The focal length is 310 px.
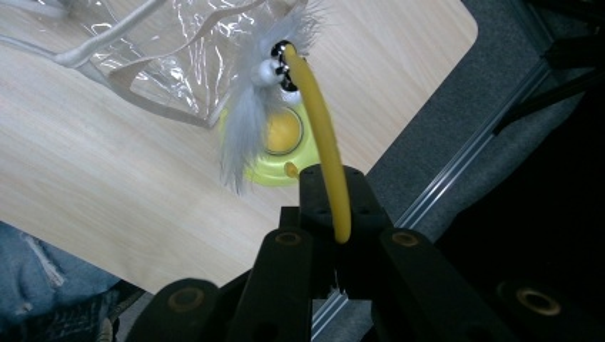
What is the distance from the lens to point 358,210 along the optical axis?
84 mm

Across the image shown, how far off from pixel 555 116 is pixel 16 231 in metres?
1.672

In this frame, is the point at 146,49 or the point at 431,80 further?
the point at 431,80

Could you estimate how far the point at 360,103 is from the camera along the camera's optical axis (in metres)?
0.438

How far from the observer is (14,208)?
0.376 m

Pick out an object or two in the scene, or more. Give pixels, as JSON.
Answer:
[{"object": "feather wand", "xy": [324, 134]}]

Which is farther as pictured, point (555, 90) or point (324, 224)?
point (555, 90)

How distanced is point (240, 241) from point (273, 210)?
67 mm

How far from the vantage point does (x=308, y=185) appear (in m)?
0.103

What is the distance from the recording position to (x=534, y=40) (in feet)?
3.877

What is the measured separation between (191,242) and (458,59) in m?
0.469

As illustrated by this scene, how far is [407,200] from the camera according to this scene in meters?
1.252

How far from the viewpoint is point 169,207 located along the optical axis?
417 mm

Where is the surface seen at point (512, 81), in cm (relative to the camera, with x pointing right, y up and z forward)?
(83.0, 35.0, 121.0)

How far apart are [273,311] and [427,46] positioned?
0.472 meters

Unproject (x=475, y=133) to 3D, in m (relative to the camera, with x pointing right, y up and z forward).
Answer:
(0.696, 0.150, 1.236)

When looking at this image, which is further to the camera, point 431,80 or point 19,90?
point 431,80

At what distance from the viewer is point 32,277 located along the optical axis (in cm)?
42.0
